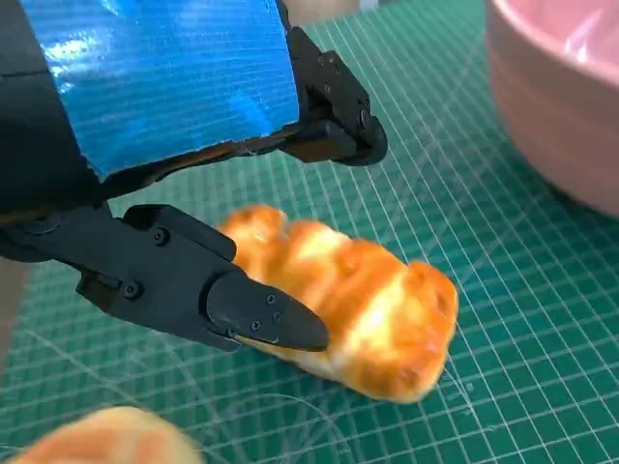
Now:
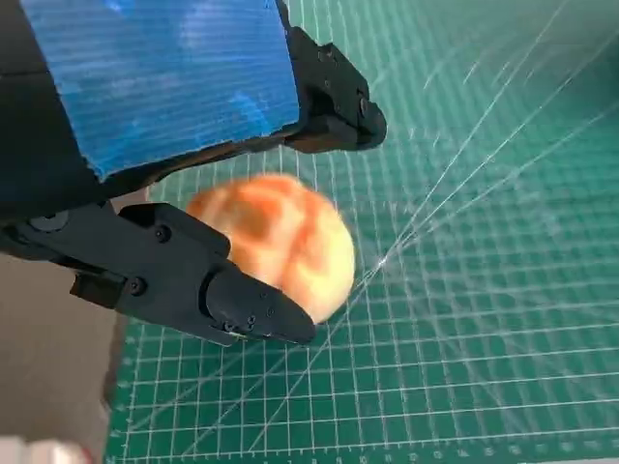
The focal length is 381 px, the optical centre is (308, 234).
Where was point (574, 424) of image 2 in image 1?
out of view
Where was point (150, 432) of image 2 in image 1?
out of view
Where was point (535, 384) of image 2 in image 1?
out of view
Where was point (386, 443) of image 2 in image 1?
out of view
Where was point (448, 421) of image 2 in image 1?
out of view
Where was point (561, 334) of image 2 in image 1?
out of view
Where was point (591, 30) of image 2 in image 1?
[484, 128]
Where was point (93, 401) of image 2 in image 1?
out of view
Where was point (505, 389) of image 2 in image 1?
out of view
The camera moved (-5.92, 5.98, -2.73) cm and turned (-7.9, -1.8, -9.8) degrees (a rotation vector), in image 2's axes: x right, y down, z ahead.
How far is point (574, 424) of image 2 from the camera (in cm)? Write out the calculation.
Match in image 1: out of view, so can't triangulate
Depth ≈ 14.6 cm
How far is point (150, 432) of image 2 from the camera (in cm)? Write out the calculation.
Match in image 1: out of view, so can't triangulate
Depth ≈ 15.4 cm
